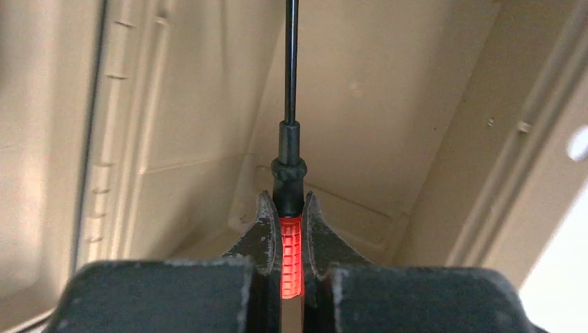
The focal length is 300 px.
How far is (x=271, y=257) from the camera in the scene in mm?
77

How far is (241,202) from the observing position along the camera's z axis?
362mm

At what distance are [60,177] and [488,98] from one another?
289 mm

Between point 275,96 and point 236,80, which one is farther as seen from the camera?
point 275,96

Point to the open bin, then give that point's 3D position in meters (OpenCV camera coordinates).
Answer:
[416, 104], at (0.115, -0.060, 0.286)

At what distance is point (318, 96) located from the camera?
0.31 m

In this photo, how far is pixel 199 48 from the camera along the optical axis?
0.21 m

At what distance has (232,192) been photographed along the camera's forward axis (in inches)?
13.73

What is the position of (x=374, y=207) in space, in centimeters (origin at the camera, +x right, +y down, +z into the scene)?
(8.2, 4.3, 31.5)

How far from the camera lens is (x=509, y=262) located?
0.14 metres

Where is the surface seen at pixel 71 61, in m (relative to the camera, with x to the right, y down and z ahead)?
(-0.134, -0.063, 0.176)

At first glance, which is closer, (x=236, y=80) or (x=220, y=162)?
(x=236, y=80)

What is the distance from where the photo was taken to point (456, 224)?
0.568ft

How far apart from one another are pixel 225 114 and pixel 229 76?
0.03 metres

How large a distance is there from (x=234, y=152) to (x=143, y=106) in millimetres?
129

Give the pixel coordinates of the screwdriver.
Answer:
[292, 245]

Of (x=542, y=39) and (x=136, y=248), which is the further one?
(x=136, y=248)

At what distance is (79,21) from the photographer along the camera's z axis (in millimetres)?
169

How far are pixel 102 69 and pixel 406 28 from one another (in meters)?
0.25
